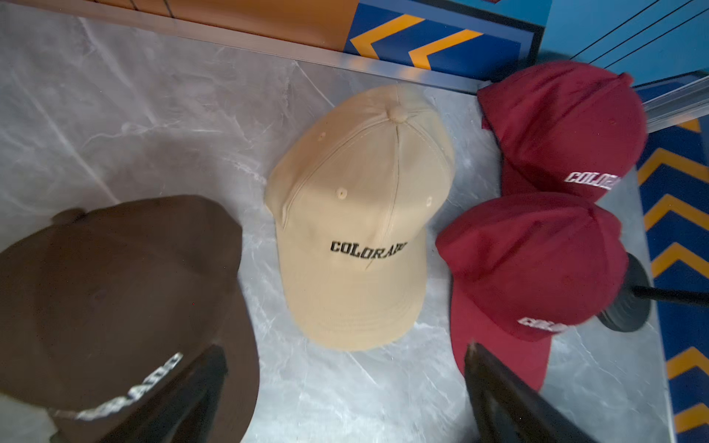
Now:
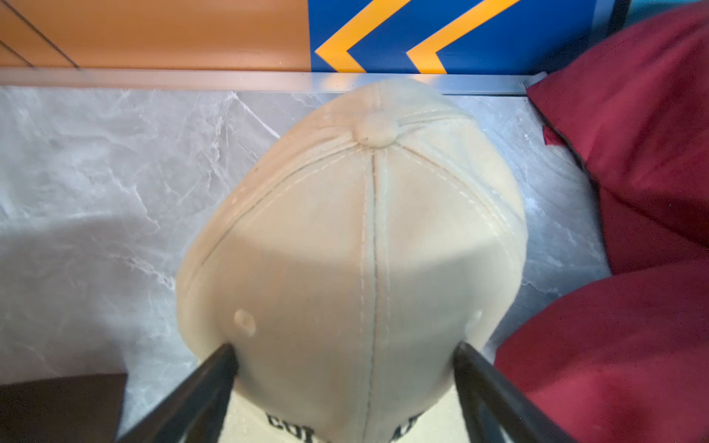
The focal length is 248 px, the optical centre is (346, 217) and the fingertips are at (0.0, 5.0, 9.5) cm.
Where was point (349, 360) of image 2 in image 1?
[382, 212]
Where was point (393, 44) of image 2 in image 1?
[401, 45]
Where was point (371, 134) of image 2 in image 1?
[397, 117]
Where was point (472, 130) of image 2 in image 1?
[437, 118]
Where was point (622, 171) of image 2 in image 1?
[515, 149]
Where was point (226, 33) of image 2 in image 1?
[295, 17]
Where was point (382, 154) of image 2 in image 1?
[400, 126]
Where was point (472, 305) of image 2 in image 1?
[428, 194]
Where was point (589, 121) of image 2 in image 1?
[504, 118]
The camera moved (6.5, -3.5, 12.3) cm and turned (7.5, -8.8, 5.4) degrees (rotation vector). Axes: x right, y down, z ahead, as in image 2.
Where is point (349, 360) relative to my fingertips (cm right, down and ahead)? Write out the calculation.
Same point in image 1: (382, 212)
Lens distortion: small, but non-square pixels can throw off triangulation
Depth ~ 7.7 cm
Right of the camera ~ 0.1 cm
Down from the camera ~ 4.2 cm
Offset = (right, down, depth) - fingertips = (0.1, 4.2, 7.7) - (0.0, 5.0, 9.5) = (0.1, -0.8, -1.8) cm
If I closed now, would that point be between the fingertips? maybe
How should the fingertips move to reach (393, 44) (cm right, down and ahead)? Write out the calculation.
Same point in image 1: (401, 45)
Lens distortion: small, but non-square pixels can throw off triangulation
Depth ~ 21.8 cm
Right of the camera ~ 4.1 cm
Down from the camera ~ -14.2 cm
Offset = (right, down, depth) - fingertips = (4.1, -14.2, 21.8) - (0.0, 5.0, 9.5) = (4.1, -19.2, 12.3) cm
If I closed now, would that point be between the fingertips? no
